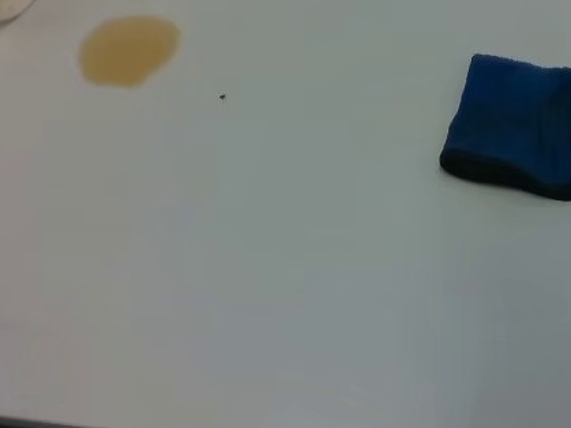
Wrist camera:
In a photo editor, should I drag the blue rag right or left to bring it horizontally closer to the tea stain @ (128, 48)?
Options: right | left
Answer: left
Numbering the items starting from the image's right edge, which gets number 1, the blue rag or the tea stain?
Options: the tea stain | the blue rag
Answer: the blue rag
